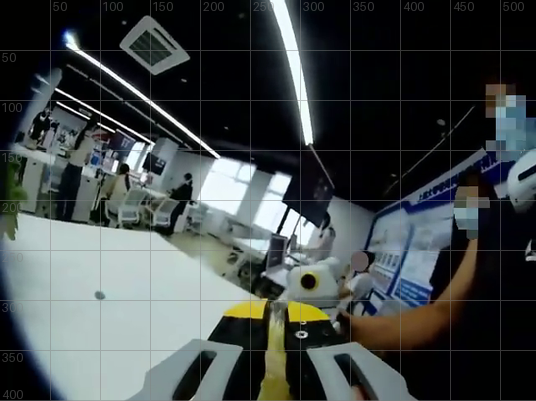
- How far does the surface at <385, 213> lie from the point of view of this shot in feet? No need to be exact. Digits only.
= 11
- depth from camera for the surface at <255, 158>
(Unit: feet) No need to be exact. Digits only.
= 15
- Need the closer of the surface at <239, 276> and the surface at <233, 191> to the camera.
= surface at <239, 276>
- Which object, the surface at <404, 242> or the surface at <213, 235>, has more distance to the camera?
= surface at <213, 235>
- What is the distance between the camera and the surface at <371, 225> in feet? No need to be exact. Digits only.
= 13
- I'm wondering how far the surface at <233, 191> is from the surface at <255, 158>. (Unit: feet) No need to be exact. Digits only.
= 4
